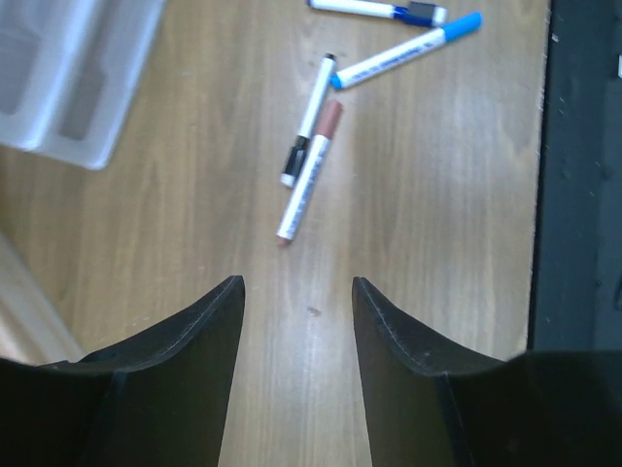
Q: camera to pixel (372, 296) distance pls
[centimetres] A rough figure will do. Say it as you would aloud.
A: twelve centimetres
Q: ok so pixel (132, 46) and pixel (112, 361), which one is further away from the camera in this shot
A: pixel (132, 46)
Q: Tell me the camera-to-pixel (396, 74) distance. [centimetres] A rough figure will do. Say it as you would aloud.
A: thirty-one centimetres
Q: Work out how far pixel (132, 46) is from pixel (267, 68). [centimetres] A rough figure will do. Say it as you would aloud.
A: twelve centimetres
